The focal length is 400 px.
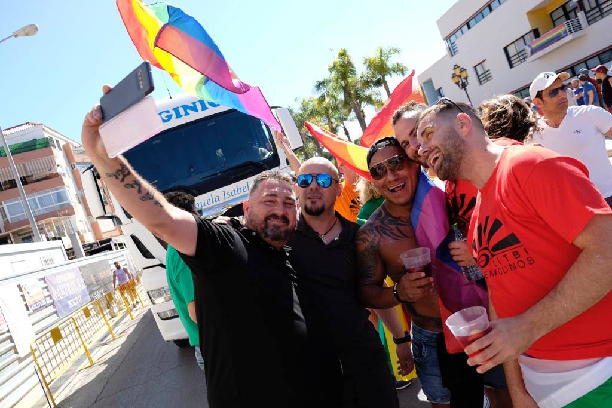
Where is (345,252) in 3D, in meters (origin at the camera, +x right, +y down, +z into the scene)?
(0.26, 0.32, 2.61)

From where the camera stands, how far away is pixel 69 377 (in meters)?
7.72

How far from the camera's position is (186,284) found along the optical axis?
125 inches

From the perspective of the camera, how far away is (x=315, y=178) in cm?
304

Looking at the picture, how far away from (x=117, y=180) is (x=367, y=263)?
1.59 metres

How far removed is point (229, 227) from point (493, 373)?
1824 millimetres

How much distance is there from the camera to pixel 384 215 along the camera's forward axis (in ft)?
8.68

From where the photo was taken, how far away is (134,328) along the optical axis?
10.8 metres

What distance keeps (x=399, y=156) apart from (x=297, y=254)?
92 cm

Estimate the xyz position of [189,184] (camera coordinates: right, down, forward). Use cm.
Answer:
(-156, -26, 533)

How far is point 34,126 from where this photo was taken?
43.2m

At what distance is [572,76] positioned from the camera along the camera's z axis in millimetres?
27859

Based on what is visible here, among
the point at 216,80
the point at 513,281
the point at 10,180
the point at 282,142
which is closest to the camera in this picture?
the point at 513,281

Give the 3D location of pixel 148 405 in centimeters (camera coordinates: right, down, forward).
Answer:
(-208, 266, 525)

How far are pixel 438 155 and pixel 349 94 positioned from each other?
38774 mm

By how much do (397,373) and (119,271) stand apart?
13311 millimetres

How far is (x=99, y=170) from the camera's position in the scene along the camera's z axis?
1.55 m

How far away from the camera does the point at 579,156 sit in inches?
135

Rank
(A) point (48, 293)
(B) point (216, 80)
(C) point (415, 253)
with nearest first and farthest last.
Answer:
(C) point (415, 253) < (B) point (216, 80) < (A) point (48, 293)

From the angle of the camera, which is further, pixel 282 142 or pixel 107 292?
pixel 107 292

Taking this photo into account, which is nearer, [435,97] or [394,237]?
[394,237]

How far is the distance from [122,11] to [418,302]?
179 inches
